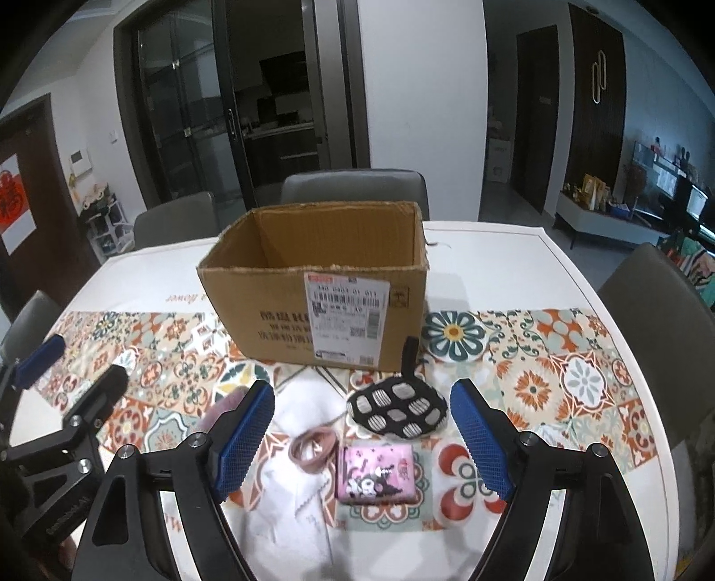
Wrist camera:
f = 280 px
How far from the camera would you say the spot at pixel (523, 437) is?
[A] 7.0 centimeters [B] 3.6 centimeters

A

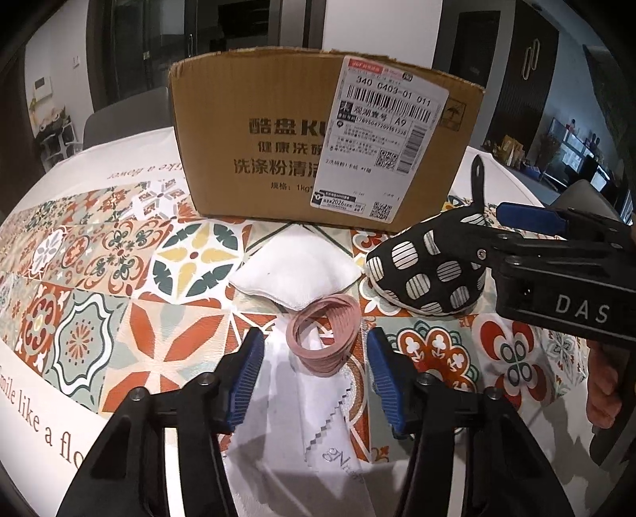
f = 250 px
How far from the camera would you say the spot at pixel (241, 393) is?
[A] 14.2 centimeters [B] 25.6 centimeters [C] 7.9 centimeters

C

